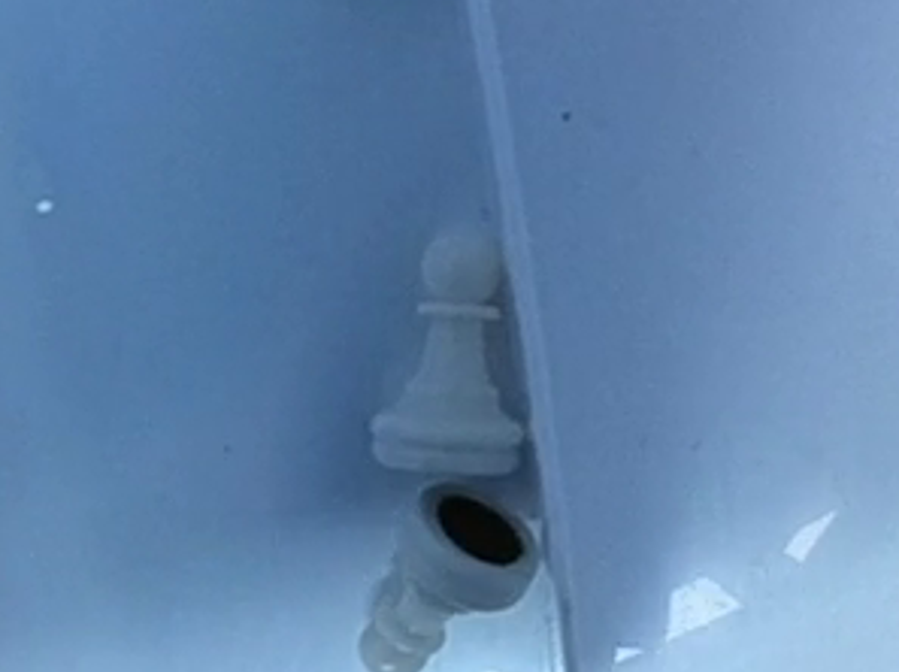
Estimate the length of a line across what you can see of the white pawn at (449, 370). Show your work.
True size ~ 2.7 cm
Edge pixels: (449, 231), (449, 473)
Size in the image = 473 - 231 = 242 px
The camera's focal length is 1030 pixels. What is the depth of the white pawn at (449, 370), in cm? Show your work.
Distance = focal length * true size / size in the image = 1030 * 2.7 / 242 = 11.5 cm
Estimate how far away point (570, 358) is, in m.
0.109
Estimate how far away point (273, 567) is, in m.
0.115
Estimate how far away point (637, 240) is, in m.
0.107
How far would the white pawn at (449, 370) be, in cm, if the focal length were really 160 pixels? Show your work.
Distance = focal length * true size / size in the image = 160 * 2.7 / 242 = 1.8 cm
